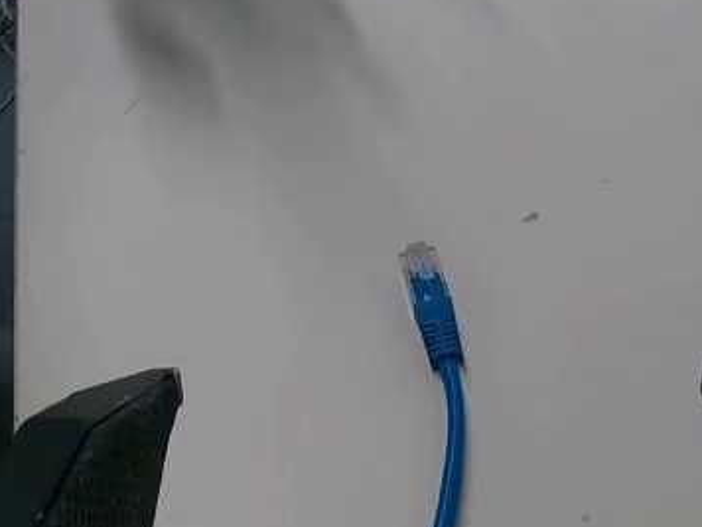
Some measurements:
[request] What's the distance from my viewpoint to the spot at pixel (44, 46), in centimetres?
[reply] 32.0 cm
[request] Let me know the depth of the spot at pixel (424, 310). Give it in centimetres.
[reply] 21.3 cm
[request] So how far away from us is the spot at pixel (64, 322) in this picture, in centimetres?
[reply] 22.5 cm
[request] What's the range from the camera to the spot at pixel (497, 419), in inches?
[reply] 7.7 in
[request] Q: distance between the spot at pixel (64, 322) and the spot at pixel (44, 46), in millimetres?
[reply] 147 mm
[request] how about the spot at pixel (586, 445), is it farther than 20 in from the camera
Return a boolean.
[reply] false
